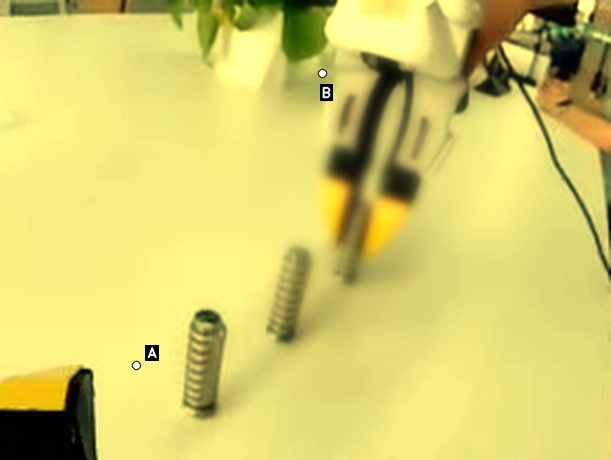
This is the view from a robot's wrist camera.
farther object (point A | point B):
Point B
